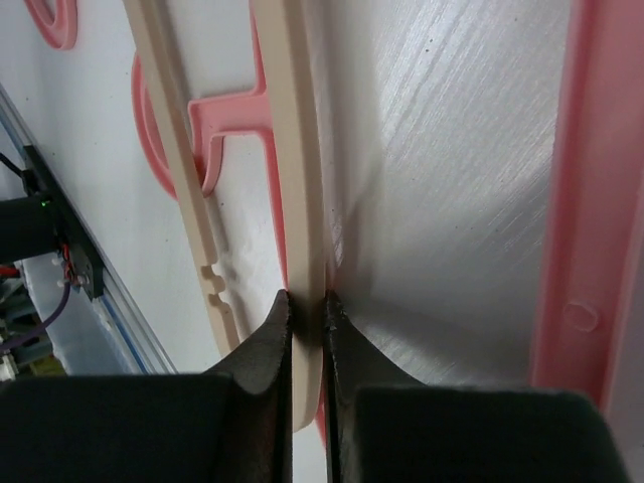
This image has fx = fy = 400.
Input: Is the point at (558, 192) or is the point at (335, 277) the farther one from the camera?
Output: the point at (335, 277)
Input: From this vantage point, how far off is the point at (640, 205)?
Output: 0.074 m
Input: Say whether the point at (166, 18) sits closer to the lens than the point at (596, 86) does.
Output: no
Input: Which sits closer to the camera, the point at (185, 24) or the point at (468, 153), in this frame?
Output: the point at (468, 153)
